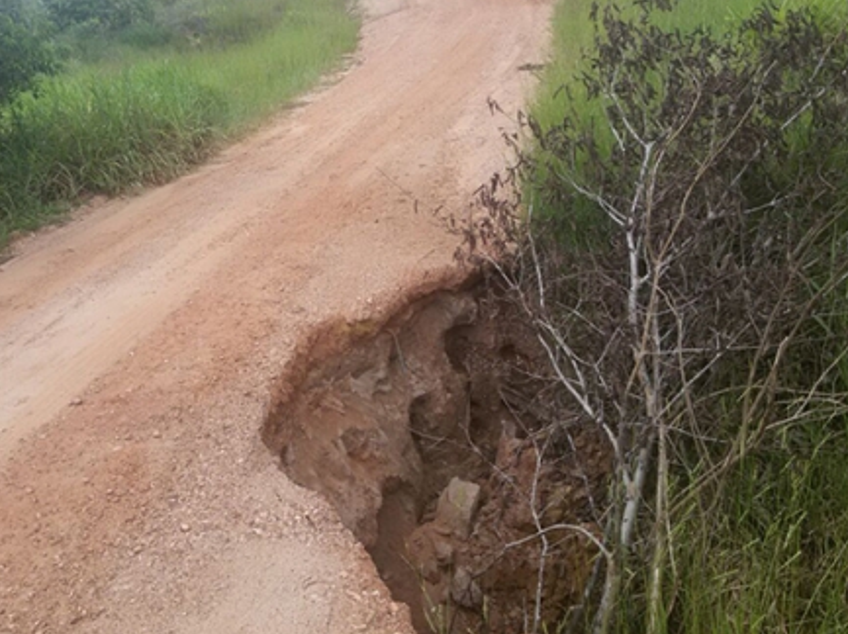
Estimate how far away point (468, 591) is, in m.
4.578
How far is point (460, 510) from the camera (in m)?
4.977
